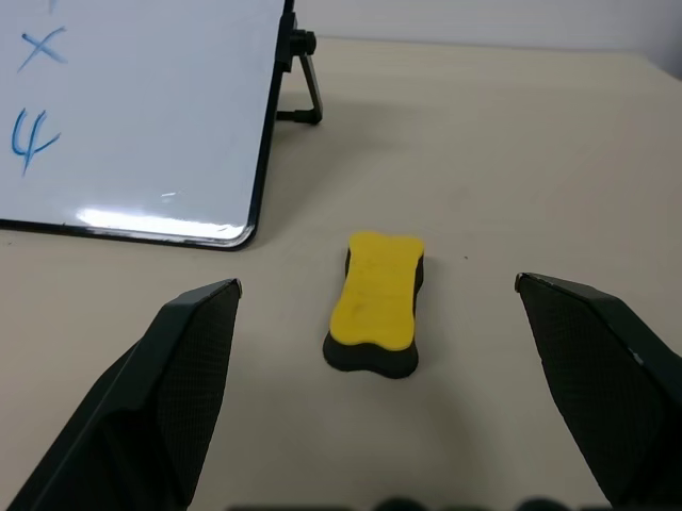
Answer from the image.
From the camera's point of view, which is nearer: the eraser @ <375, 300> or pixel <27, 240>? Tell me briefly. The eraser @ <375, 300> is the nearer one.
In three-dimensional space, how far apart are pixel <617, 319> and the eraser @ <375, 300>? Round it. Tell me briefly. About 4 inches apart.
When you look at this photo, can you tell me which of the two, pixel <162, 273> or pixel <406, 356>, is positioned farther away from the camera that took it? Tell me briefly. Pixel <162, 273> is further.
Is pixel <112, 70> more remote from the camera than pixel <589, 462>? Yep.
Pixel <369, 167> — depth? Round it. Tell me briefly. 11 inches.
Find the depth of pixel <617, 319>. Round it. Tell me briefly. Its depth is about 3 inches.
